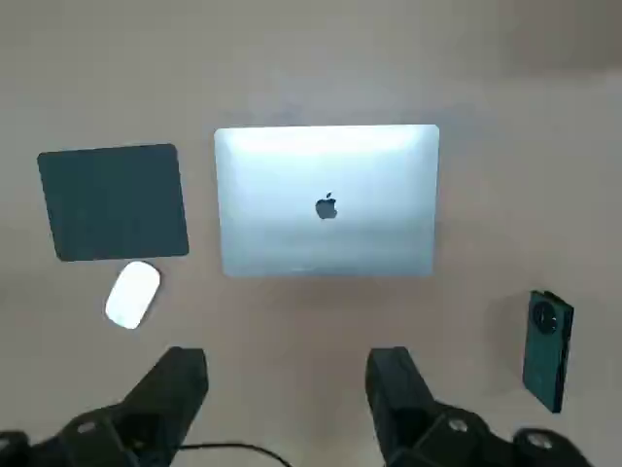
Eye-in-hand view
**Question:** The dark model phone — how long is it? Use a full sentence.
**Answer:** The longest side of the dark model phone is approximately 16.3 centimetres.

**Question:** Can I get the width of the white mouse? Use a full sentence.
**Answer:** A gripper closing on the white mouse needs an opening of about 6.0 centimetres.

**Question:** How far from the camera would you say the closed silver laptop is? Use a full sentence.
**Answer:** The image puts the closed silver laptop at a depth of 53.1 centimetres.

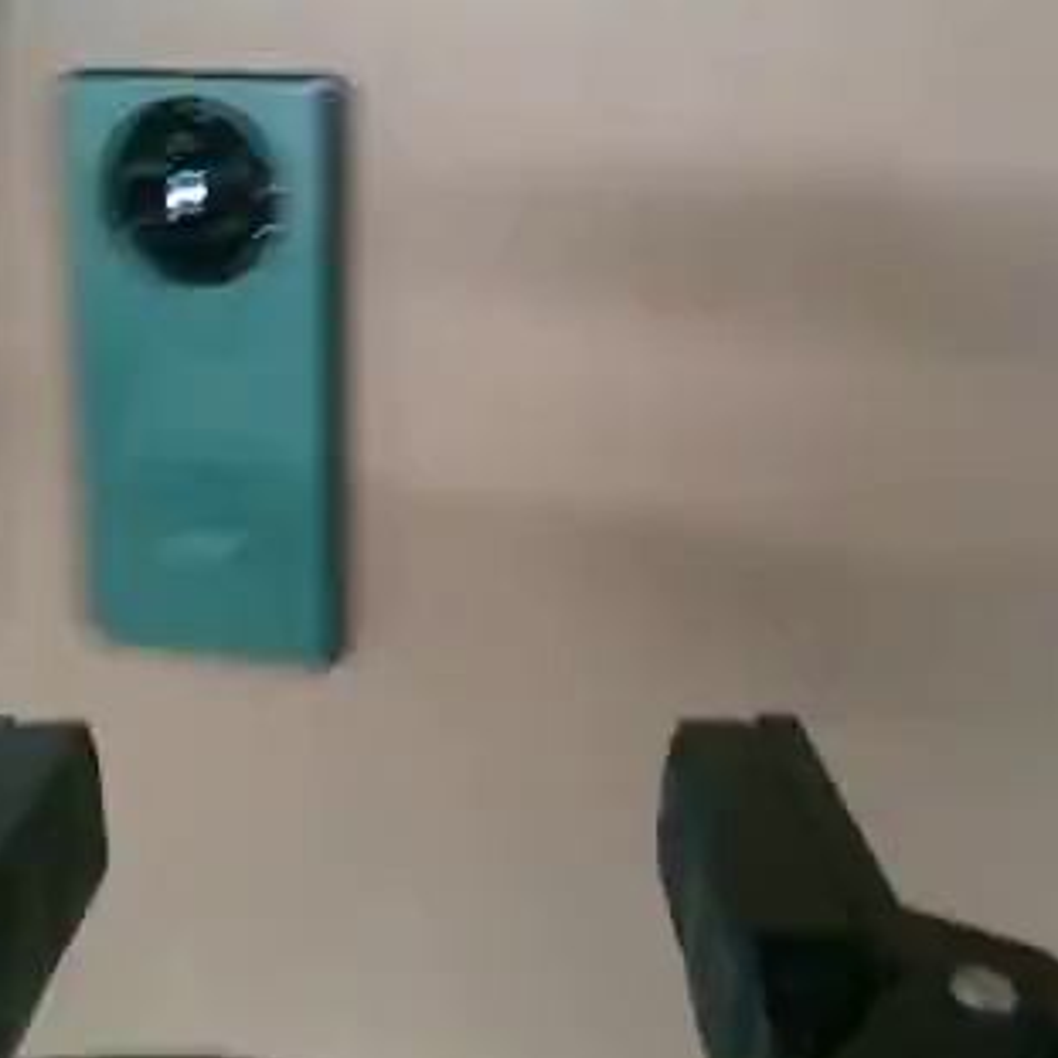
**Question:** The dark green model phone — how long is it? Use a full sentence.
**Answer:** The longest side of the dark green model phone is approximately 15.2 centimetres.

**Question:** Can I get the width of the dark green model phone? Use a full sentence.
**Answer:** A gripper closing on the dark green model phone needs an opening of about 7.2 centimetres.

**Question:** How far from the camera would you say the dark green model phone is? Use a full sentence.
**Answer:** The image puts the dark green model phone at a depth of 33.2 centimetres.

